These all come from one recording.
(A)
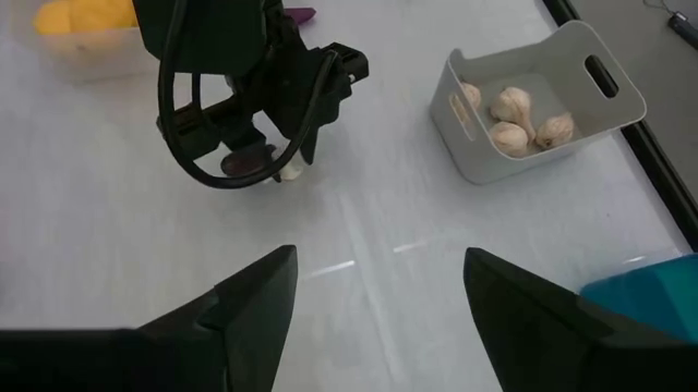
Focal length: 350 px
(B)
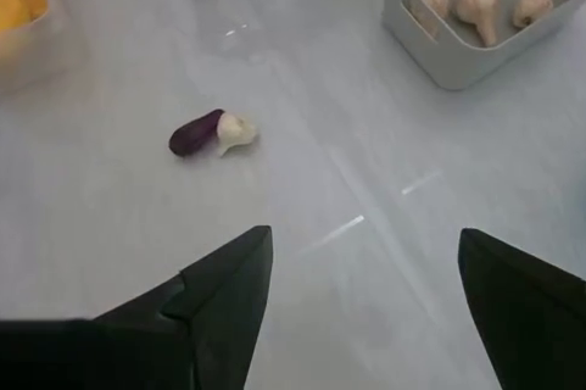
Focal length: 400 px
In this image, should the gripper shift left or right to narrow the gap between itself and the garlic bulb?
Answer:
right
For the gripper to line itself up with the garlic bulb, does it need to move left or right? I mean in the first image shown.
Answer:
right
